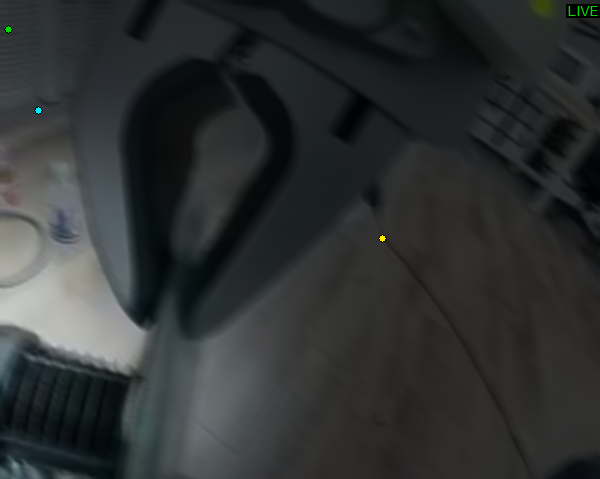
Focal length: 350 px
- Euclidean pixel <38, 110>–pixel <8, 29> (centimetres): 32
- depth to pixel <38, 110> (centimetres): 103
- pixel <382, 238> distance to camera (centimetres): 119
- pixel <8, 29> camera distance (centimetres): 85
